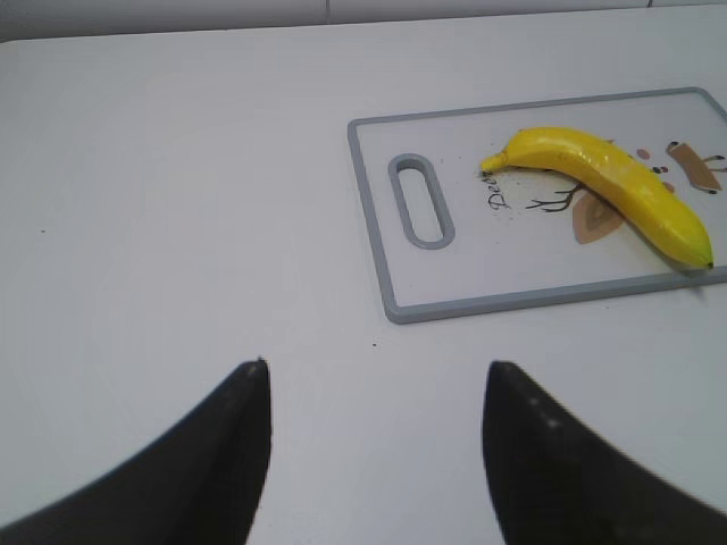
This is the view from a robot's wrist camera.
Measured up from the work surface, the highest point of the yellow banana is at 0.037 m.
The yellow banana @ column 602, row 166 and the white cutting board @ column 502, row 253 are 0.111 m apart.
